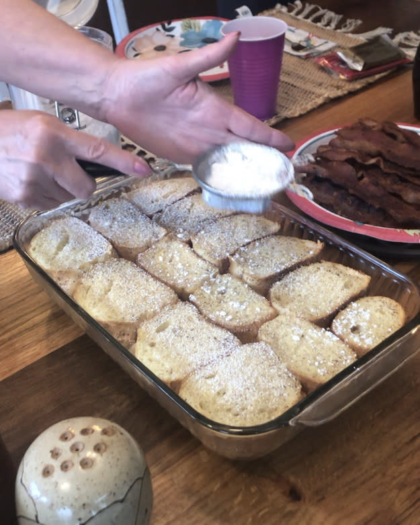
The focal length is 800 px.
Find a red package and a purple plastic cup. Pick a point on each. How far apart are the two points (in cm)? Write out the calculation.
Red package: at (350, 73), depth ~ 113.0 cm
Purple plastic cup: at (257, 63), depth ~ 101.2 cm
Offset across the image ~ 14.0 cm
Depth offset = 113.0 - 101.2 = 11.8 cm
Straight-line distance = sqrt(offset across the image**2 + depth offset**2) = sqrt(14.0**2 + 11.8**2) = 18.3 cm
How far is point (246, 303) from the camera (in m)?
0.81
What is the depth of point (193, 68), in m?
0.80
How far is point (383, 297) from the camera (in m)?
0.80
